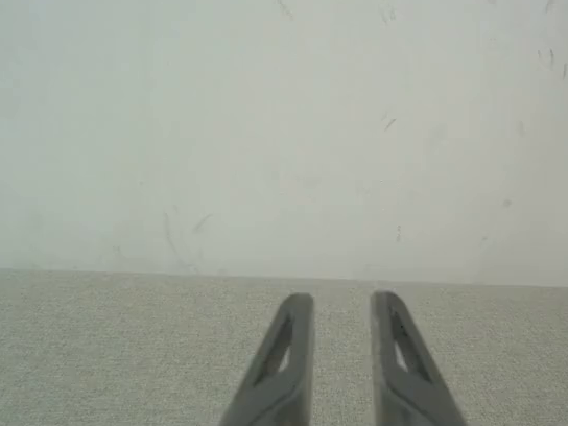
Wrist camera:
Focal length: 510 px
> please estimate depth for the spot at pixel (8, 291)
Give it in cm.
43.1cm.
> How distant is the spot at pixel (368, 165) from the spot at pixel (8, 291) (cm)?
34.6cm.
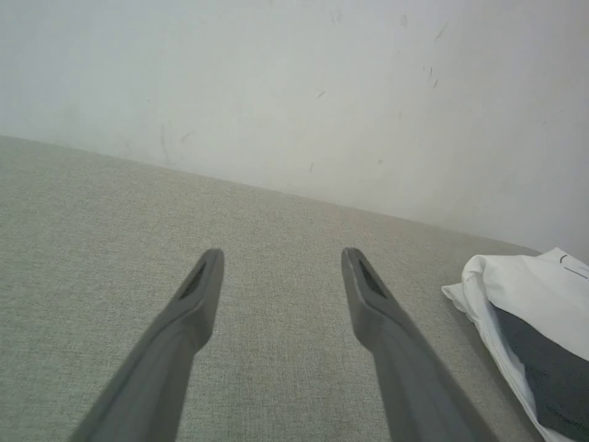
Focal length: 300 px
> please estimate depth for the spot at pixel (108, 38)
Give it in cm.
39.3cm.
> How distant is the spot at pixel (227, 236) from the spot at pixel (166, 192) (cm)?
9.9cm.
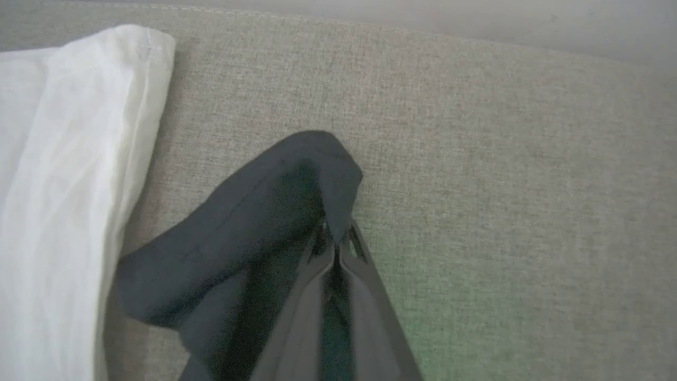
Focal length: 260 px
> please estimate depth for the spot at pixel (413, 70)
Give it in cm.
13.4cm.
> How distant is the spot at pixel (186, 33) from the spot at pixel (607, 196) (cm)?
23.1cm.
